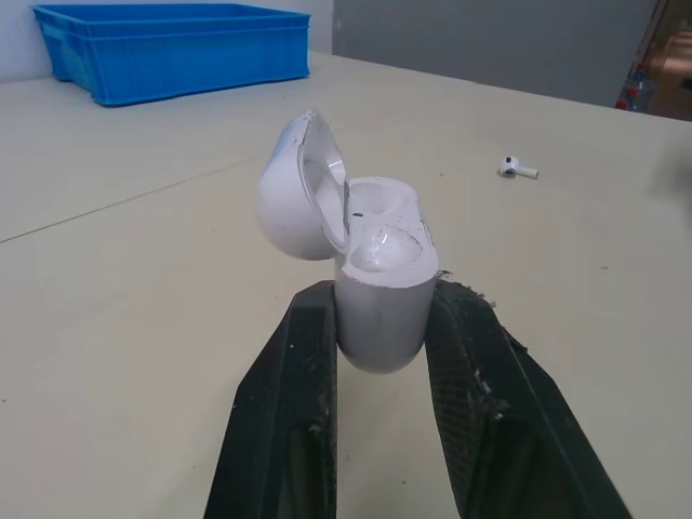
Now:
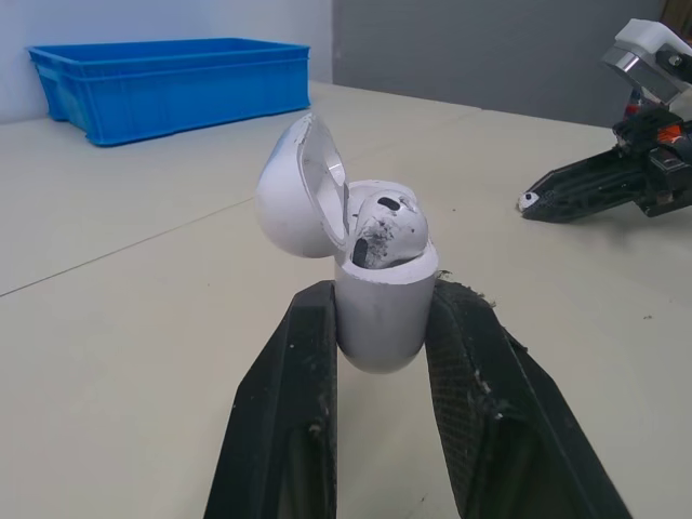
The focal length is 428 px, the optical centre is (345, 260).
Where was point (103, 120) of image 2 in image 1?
[108, 81]
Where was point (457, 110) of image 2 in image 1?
[454, 84]
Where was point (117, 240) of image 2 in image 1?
[126, 192]
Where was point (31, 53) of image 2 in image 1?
[36, 11]
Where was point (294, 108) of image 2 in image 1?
[294, 77]
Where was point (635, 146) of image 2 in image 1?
moved
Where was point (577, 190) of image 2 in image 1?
moved
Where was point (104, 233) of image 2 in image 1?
[113, 185]
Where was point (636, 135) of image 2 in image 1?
moved
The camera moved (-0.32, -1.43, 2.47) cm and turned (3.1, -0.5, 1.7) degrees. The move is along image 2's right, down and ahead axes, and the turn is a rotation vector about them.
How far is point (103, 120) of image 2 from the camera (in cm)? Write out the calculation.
Match in image 1: (108, 81)
Lens distortion: small
Without the rotation = (108, 81) rotated by (-3.1, 0.5, -1.7) degrees = (113, 115)
Disparity in x = 113 − 103 = 10 px
Pixels from centre = 113 − 345 = -232 px
Depth = (focal length × move right − pixels from centre × move ahead) ÷ disparity = (428 × (-0.32) − (-232) × 2.47) ÷ 10 = (-136.96 − (-573.04)) ÷ 10 = 436.08 ÷ 10 = 43.6 cm
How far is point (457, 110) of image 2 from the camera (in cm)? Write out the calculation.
Match in image 1: (454, 84)
Lens distortion: small
Without the rotation = (454, 84) rotated by (-3.1, 0.5, -1.7) degrees = (451, 107)
Disparity in x = 451 − 457 = -6 px, too small to triangulate
Depth by eye ≈ 66.8 cm
